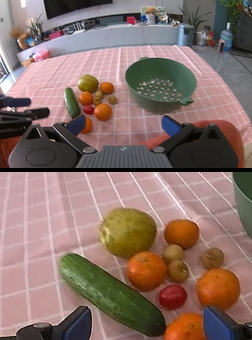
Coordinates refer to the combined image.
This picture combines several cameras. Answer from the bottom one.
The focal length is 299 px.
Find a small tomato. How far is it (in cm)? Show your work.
Position in the image: (172, 297)
Endpoints: (162, 287), (181, 306)
Span in the image = √((181 − 162)² + (306 − 287)²) = 27 px
Physical span ≈ 2.9 cm
Distance from the camera = focal length × physical span / span in the image = 299 × 2.9 / 27 = 32.1 cm
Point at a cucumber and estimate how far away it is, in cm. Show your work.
Position in the image: (110, 293)
Endpoints: (101, 310), (121, 281)
Span in the image = √((121 − 101)² + (310 − 281)²) = 35 px
Physical span ≈ 3.6 cm
Distance from the camera = focal length × physical span / span in the image = 299 × 3.6 / 35 = 30.8 cm
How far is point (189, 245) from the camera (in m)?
0.36
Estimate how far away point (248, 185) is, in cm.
41.4
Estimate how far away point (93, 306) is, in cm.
32.0
